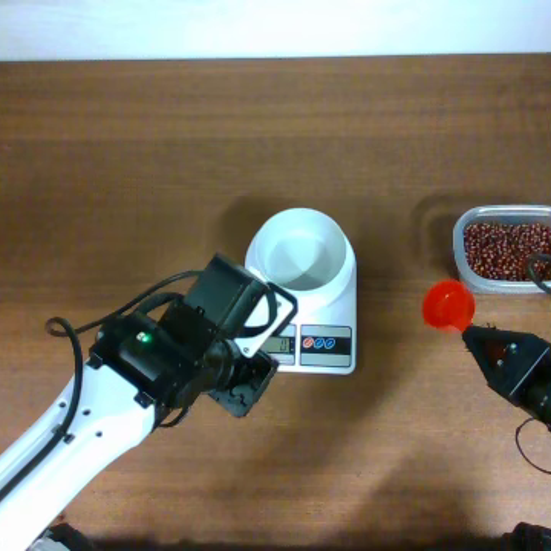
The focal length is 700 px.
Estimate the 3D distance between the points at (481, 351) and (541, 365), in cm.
8.0
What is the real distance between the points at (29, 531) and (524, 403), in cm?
46.3
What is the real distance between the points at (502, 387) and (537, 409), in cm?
4.2
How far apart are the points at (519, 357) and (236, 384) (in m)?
0.278
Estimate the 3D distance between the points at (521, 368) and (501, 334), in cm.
4.9
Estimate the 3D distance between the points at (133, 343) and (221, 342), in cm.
13.9
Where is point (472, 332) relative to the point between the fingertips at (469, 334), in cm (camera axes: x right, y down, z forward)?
0.1, -0.2, -0.6
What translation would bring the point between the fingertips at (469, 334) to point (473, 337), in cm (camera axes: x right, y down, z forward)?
0.2, 0.2, -1.0
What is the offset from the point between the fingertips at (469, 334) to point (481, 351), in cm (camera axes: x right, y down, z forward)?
0.5, 1.5, -2.4
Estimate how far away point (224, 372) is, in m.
0.641
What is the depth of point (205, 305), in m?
0.579
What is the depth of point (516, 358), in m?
0.685
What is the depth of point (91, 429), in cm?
48.3
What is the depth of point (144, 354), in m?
0.524
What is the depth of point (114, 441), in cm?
49.2
